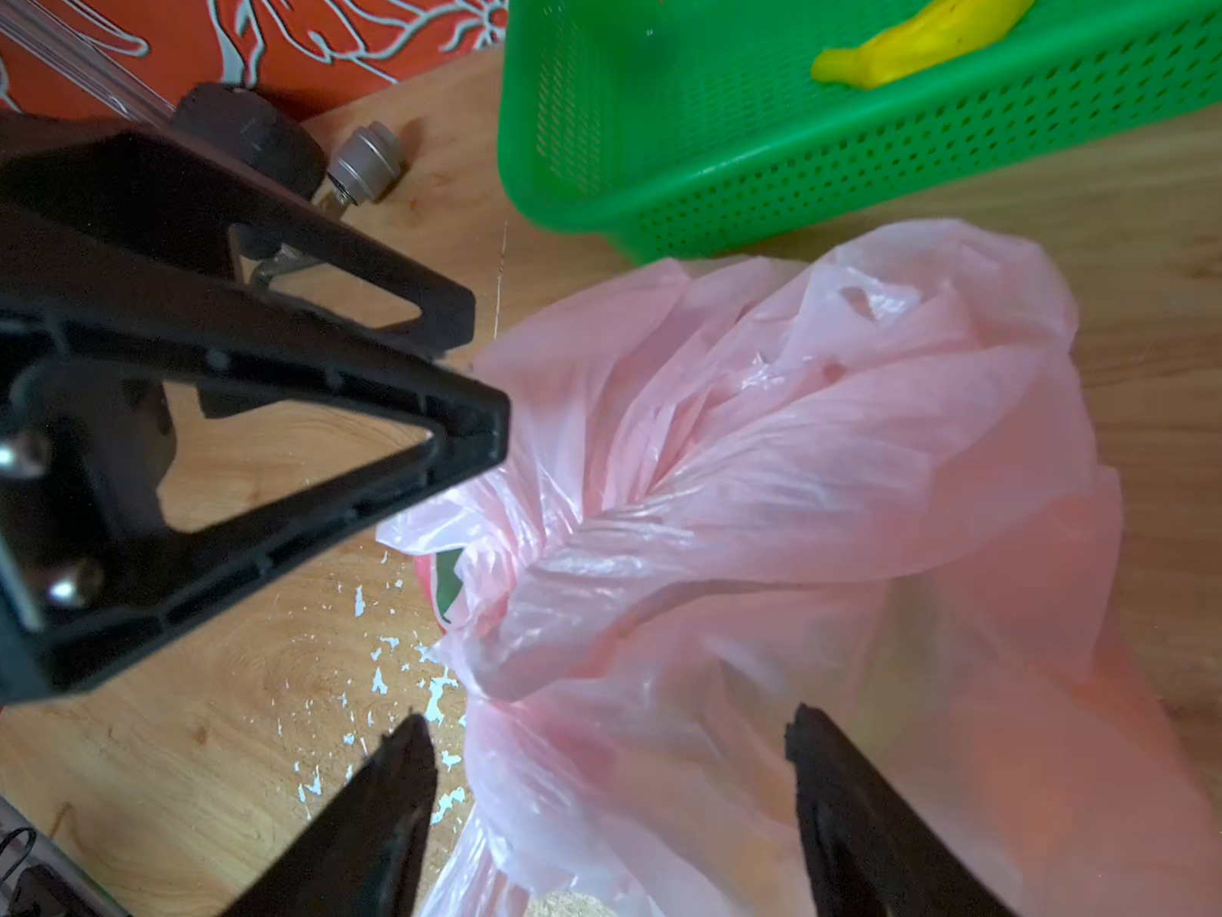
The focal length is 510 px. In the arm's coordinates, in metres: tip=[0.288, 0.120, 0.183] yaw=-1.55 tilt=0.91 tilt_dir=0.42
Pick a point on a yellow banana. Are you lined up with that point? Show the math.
Yellow banana: pixel (914, 43)
Where the gripper would land if lowered straight down: (771, 678)
Gap right in the image: about 0.107 m
Gap up in the image: about 0.284 m
Image right, in the arm's axes = (cos(yaw), sin(yaw)) = (cos(-1.55), sin(-1.55)) = (0.021, -1.000)
Image up, in the arm's axes = (-sin(yaw), cos(yaw)) = (1.000, 0.021)
Move = gap right * image right + gap up * image up = 0.107 * (0.021, -1.000) + 0.284 * (1.000, 0.021) = (0.286, -0.101) m
New position = tip + move = (0.288, 0.120) + (0.286, -0.101) = (0.574, 0.019) m
Distance to move = sqrt(0.286^2 + (-0.101)^2) = 0.303 m
Lined up (within 0.02 m)? 0.303 >= 0.02, so no
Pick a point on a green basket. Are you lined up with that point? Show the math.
Green basket: pixel (674, 138)
Where the gripper would land if lowered straight down: (771, 678)
Gap right in the image: about -0.028 m
Gap up in the image: about 0.315 m
Image right, in the arm's axes = (cos(yaw), sin(yaw)) = (cos(-1.55), sin(-1.55)) = (0.021, -1.000)
Image up, in the arm's axes = (-sin(yaw), cos(yaw)) = (1.000, 0.021)
Move = gap right * image right + gap up * image up = -0.028 * (0.021, -1.000) + 0.315 * (1.000, 0.021) = (0.314, 0.035) m
New position = tip + move = (0.288, 0.120) + (0.314, 0.035) = (0.602, 0.155) m
Distance to move = sqrt(0.314^2 + 0.035^2) = 0.316 m
Lined up (within 0.02 m)? 0.316 >= 0.02, so no
